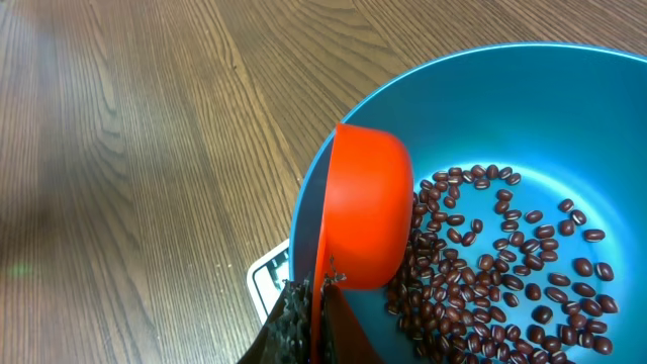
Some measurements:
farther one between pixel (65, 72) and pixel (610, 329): pixel (65, 72)
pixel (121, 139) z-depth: 36.1 centimetres
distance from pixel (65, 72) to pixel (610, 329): 61.5 centimetres
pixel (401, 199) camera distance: 10.6 centimetres
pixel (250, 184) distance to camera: 28.1 centimetres
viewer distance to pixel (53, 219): 35.2 centimetres
